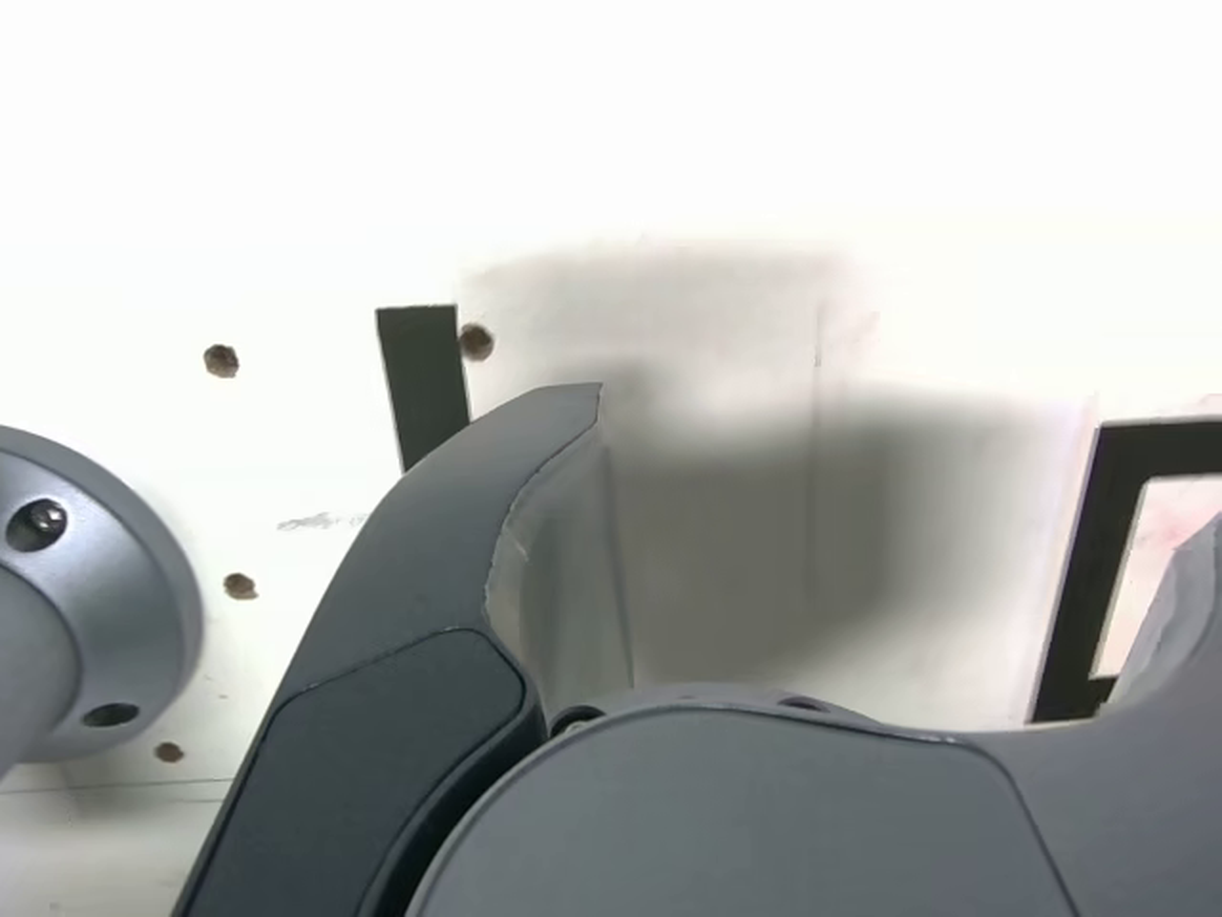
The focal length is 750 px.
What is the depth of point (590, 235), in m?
0.179
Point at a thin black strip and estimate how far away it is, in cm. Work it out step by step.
Pixel: (417, 335)
Endpoints: (390, 390), (463, 380)
Apparent size = sqrt((463 - 390)**2 + (390 - 380)**2) = 74 px
True size ~ 1.9 cm
Depth = focal length * true size / apparent size = 750 * 1.9 / 74 = 19.3 cm
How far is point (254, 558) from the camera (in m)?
0.210
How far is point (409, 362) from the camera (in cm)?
18.9
